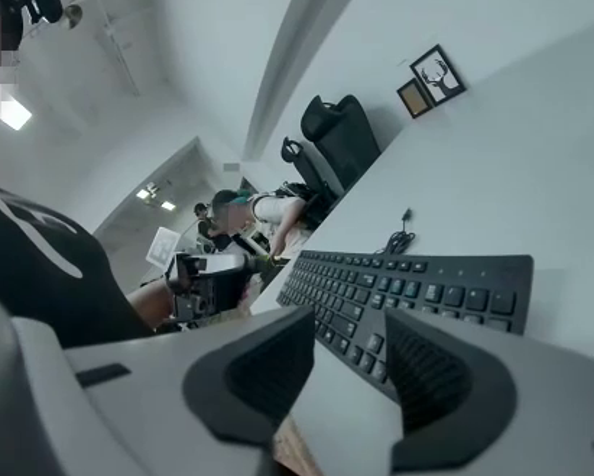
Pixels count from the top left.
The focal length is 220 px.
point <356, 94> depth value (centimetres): 93
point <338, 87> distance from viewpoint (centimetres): 97
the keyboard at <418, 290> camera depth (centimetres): 17
